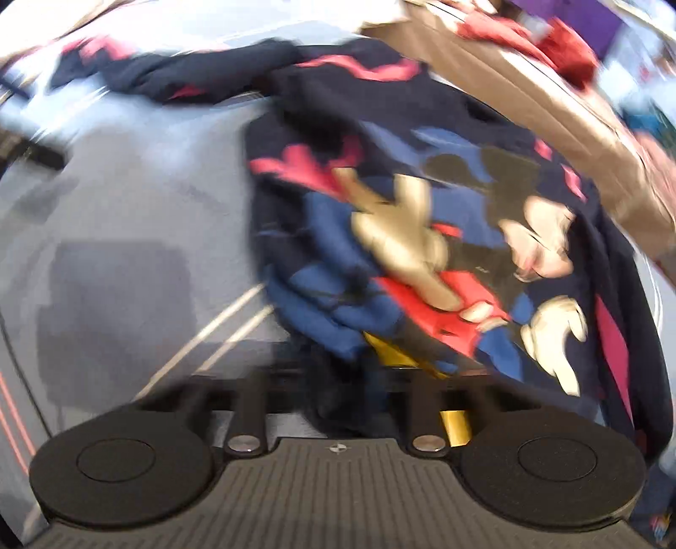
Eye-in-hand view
Estimate the camera's range to the surface at (153, 259). (Unit: centimetres) Digits only.
Answer:
19.7
distance from camera to the surface at (190, 96) in centimetres? Digits only.
Answer:
23.4
what is distance of the surface at (353, 47) to the camera
(Unit: centimetres) Digits only.
Answer:
26.4
How far is it from the surface at (190, 96) over to the surface at (85, 170) in centimetres? Digits only.
Answer:
12.0
Nearer to camera: the surface at (306, 489), or the surface at (202, 368)?
Answer:
surface at (306, 489)
Say whether the surface at (328, 23) sits closer to the lens than the surface at (85, 170) does.
Answer:
No
how far between the surface at (328, 23) and the surface at (202, 368)
(Unit: centimetres) Digits only.
Answer:
50.7
